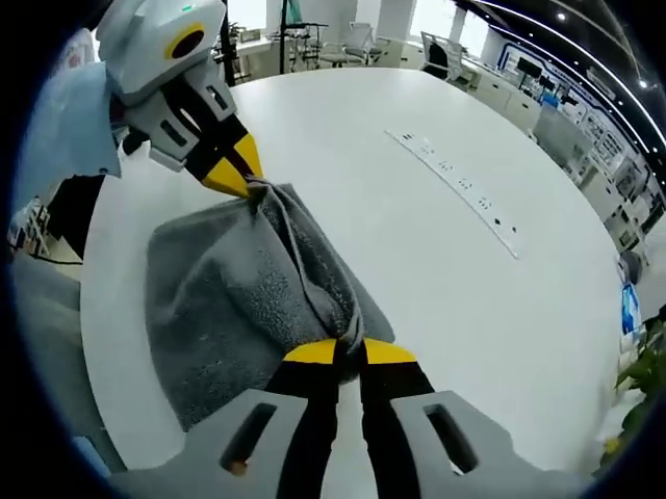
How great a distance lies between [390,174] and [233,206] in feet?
0.624

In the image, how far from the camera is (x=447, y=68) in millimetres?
1592

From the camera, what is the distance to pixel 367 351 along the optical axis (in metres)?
0.092

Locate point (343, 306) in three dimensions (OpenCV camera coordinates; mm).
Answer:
(1, 37, 123)

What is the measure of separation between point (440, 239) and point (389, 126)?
0.239 metres

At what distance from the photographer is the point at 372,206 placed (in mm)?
233

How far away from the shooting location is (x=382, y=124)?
1.125 ft

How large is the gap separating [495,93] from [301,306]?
2861 mm

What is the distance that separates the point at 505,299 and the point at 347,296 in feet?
0.604

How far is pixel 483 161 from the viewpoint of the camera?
0.319 meters

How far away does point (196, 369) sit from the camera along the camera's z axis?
107 mm

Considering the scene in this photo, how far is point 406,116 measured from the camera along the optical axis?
1.229 ft

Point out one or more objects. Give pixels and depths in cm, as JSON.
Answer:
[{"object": "strip", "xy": [465, 188], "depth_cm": 26.8}, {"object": "table", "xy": [437, 270], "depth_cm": 19.6}, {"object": "towel", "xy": [229, 301], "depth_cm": 13.4}]

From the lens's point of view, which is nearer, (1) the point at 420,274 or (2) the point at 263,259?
(2) the point at 263,259

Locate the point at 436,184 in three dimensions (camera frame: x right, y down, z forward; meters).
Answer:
(0.125, -0.077, 0.265)

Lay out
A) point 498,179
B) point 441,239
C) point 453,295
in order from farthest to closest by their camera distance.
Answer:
point 498,179
point 441,239
point 453,295

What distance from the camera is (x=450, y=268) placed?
199 millimetres

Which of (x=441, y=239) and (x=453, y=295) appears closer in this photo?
(x=453, y=295)
